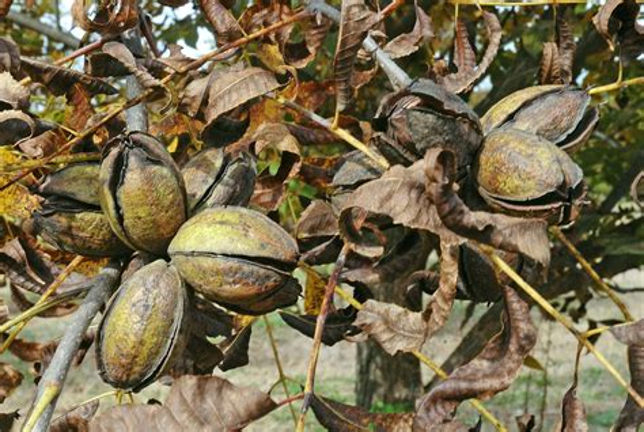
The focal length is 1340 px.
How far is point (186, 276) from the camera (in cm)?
47.8
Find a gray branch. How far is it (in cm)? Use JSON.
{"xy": [135, 87], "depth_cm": 54.8}
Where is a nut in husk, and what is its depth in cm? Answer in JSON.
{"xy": [237, 258], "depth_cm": 47.7}
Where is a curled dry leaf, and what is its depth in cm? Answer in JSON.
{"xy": [483, 367], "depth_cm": 44.8}
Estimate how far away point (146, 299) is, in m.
0.47
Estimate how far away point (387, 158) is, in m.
0.48
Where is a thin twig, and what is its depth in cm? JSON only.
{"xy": [334, 131], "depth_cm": 49.4}
